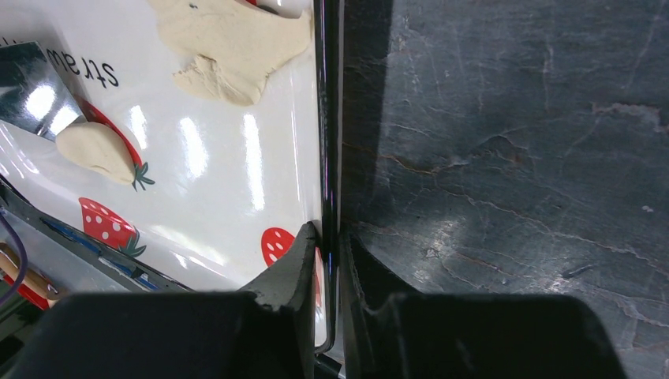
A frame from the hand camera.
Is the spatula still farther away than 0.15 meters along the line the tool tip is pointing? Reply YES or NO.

NO

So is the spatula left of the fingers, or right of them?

left

